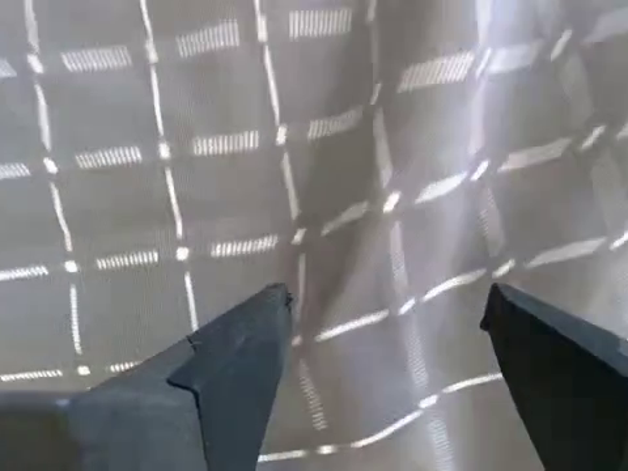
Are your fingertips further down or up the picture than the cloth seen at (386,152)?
Down.
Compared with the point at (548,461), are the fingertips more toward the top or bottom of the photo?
Top.
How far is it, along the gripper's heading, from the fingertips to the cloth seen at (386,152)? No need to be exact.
About 4 cm.
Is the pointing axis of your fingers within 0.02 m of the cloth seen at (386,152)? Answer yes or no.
No.
